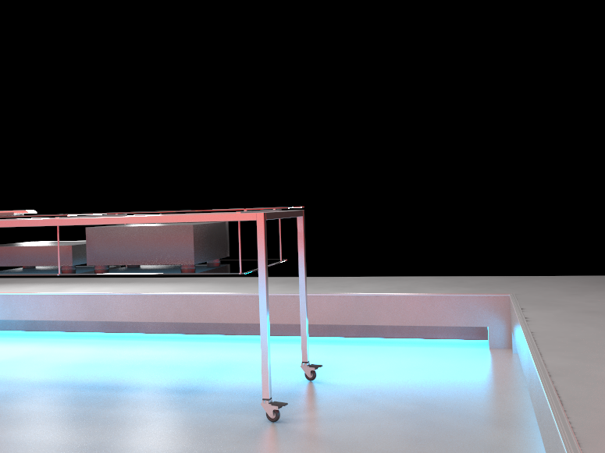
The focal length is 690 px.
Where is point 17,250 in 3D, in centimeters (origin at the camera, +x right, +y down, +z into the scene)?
(-109, 9, 263)

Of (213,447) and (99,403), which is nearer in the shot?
(213,447)

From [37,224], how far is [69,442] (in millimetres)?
771

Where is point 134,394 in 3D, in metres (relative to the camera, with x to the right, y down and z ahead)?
(-0.63, 0.63, 2.62)

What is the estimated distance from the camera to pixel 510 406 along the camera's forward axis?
235cm

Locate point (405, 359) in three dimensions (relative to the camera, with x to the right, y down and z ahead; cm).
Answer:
(45, 59, 308)

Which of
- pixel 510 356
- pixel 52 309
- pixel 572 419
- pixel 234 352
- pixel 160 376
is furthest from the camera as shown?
pixel 52 309

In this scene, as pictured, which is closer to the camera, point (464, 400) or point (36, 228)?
point (464, 400)

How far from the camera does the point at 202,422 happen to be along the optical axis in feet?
7.40

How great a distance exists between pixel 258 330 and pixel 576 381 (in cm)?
224

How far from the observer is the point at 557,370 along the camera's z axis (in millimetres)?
1802

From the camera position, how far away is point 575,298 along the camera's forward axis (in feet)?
10.1

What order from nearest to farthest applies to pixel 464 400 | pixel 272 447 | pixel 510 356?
1. pixel 272 447
2. pixel 464 400
3. pixel 510 356

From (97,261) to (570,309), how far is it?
1826mm

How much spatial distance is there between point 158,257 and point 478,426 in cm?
122

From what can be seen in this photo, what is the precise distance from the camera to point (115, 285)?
4.11 m

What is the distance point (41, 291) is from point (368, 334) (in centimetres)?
185

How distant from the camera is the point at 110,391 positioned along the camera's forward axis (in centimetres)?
267

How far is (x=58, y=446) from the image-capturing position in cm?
207

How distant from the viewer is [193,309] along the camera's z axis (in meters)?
3.61

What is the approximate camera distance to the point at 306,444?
2.04 m

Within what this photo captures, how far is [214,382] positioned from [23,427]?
2.49 ft

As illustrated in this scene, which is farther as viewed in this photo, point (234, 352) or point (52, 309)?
point (52, 309)
